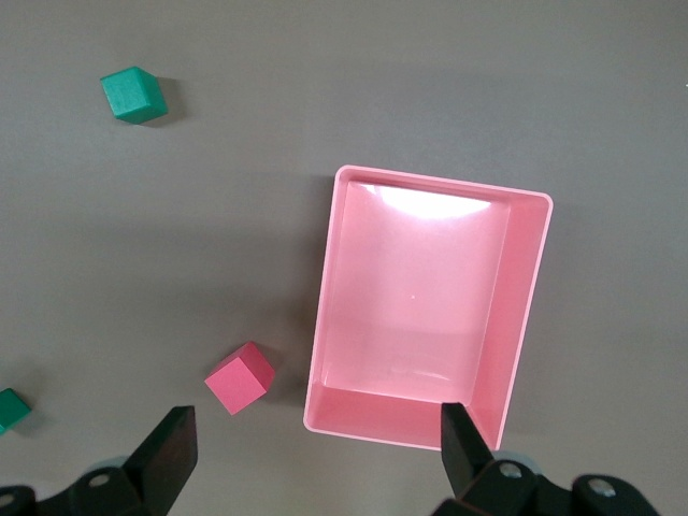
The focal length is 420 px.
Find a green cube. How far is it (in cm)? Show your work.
Pixel: (132, 90)
Edges: (109, 105), (158, 86)
Apparent size = √((158 − 109)² + (105 − 86)²) = 53 px
Actual size ≈ 6.4 cm
Distance = focal length × actual size ÷ apparent size = 420 × 6.4 ÷ 53 = 50.7 cm
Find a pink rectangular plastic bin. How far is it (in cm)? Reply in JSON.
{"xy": [433, 257], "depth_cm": 56.1}
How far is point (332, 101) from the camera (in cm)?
53.6
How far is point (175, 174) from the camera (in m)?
0.560
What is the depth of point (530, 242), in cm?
48.5
